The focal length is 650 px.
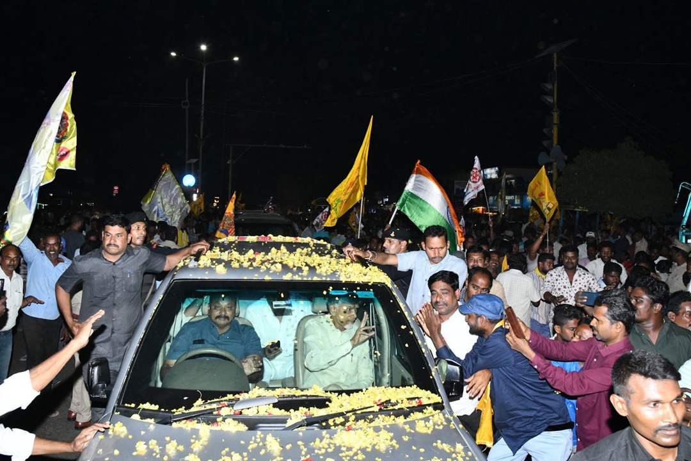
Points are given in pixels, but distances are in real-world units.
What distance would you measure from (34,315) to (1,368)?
90 centimetres

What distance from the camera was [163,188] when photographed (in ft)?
41.2

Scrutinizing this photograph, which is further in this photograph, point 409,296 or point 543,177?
point 543,177

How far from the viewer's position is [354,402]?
340 cm

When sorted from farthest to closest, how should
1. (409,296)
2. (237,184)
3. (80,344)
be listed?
1. (237,184)
2. (409,296)
3. (80,344)

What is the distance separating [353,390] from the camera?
3.59 meters

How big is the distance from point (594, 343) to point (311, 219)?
961 inches

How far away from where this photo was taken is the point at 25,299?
23.5 feet

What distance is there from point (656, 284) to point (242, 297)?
3.21m

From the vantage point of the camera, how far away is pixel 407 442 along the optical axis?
3070 mm

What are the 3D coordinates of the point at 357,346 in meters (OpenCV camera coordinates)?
(0.08, 0.75, 4.17)

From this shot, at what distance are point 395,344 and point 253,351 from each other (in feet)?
2.91

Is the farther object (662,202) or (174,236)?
(662,202)

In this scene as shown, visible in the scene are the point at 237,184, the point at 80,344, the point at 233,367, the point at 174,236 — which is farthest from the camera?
the point at 237,184

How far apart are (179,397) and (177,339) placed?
2.40ft

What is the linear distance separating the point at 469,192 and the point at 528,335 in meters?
9.86

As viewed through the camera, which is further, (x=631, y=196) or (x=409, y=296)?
(x=631, y=196)

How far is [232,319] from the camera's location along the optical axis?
4.18 m

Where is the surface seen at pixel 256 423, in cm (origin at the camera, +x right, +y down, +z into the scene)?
(-43, 94, 316)

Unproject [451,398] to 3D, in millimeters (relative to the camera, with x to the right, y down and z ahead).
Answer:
(586, 929, 3574)

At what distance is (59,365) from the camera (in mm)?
3125

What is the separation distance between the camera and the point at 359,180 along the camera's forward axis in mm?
9570

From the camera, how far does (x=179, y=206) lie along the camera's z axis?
1271 centimetres
